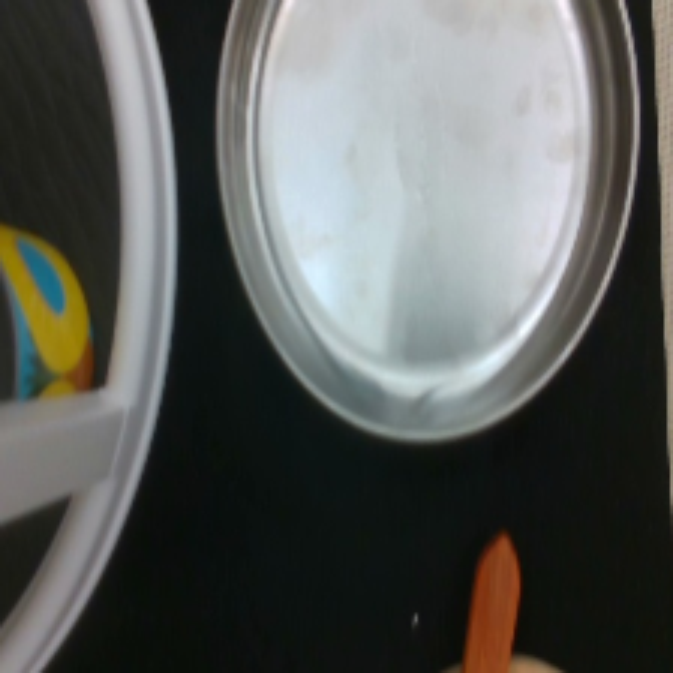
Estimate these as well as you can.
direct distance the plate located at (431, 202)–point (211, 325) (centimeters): 9.7
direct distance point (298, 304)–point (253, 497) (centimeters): 5.7
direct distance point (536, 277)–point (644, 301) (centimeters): 4.3
